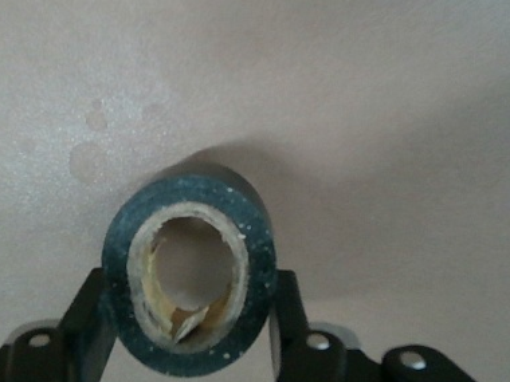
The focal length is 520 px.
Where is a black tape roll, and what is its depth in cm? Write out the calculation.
Position in the image: (180, 342)
Edge pixels: (108, 278), (276, 261)
Apparent span = √((276 - 108)² + (278 - 261)²) = 169 px
True span ≈ 4.7 cm
Distance = focal length × true span / apparent span = 520 × 4.7 / 169 = 14.5 cm
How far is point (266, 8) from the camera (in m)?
0.17
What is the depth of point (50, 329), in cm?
12.1
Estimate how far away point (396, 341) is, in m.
0.17
